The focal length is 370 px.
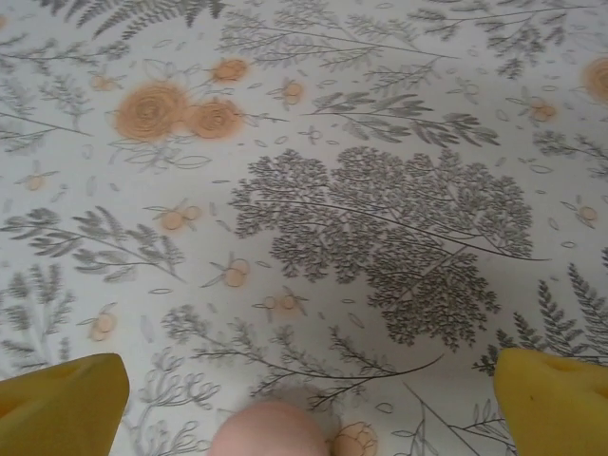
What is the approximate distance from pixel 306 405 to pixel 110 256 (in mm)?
125

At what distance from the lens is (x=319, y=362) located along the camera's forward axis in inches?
6.64

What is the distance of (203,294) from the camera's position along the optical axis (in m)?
0.183

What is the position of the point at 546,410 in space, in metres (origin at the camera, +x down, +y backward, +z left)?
(0.038, -0.075, -0.049)

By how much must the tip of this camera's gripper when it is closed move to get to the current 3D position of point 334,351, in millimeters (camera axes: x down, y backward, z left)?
(21, -77, -12)

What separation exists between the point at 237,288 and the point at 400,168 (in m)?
0.108

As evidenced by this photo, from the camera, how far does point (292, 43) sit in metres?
0.244

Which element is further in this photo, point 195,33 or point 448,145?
point 195,33

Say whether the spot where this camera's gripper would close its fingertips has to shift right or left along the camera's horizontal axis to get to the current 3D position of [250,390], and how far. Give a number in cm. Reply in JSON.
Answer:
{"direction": "left", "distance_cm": 2.7}

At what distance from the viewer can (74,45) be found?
254 millimetres

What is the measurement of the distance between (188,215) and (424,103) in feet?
0.495

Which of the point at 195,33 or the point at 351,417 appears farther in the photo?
the point at 195,33

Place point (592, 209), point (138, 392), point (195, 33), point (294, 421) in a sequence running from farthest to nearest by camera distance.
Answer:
point (195, 33)
point (592, 209)
point (138, 392)
point (294, 421)

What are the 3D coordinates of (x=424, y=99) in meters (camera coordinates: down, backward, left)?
(-0.077, -0.221, -0.070)

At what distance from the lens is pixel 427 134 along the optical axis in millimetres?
211

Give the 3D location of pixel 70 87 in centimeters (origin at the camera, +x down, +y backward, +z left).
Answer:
(-9.1, -24.0, 15.4)

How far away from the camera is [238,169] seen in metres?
0.209

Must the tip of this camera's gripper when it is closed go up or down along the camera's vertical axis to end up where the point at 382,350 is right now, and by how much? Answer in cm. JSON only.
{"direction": "down", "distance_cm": 2.0}

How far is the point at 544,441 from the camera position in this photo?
3.00 inches

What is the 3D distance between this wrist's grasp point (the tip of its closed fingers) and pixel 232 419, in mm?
78

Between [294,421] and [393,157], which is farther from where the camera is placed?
[393,157]

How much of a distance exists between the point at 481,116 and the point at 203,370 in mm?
203

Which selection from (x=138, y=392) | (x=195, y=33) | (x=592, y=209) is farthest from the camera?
(x=195, y=33)

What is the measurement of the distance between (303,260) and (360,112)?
9.7 centimetres

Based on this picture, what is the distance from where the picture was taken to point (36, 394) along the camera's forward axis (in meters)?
0.070

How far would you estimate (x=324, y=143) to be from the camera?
21.3 cm

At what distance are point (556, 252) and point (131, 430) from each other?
0.216 meters
